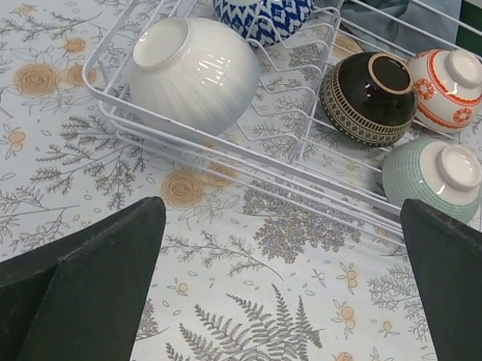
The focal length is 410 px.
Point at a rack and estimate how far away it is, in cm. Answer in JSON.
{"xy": [284, 150], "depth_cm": 44.5}
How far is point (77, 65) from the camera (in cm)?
41.8
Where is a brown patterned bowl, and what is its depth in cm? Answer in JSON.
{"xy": [367, 92], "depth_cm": 41.3}
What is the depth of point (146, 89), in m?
0.320
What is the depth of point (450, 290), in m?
0.109
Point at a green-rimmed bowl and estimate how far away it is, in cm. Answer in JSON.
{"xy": [433, 171], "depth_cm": 39.7}
